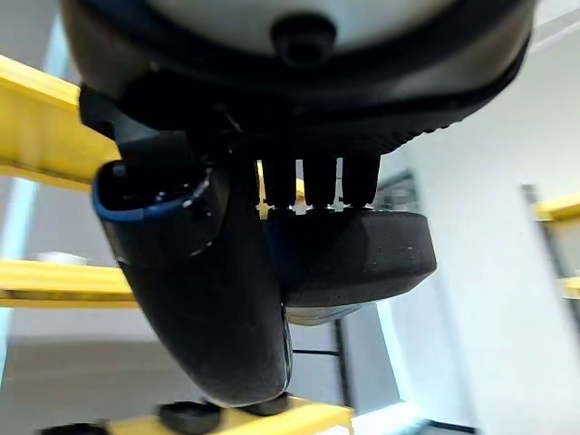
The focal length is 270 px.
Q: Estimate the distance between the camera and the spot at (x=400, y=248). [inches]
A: about 3.9in
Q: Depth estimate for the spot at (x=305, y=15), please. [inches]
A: about 1.7in
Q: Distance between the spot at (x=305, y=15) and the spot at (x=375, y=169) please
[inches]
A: about 3.2in
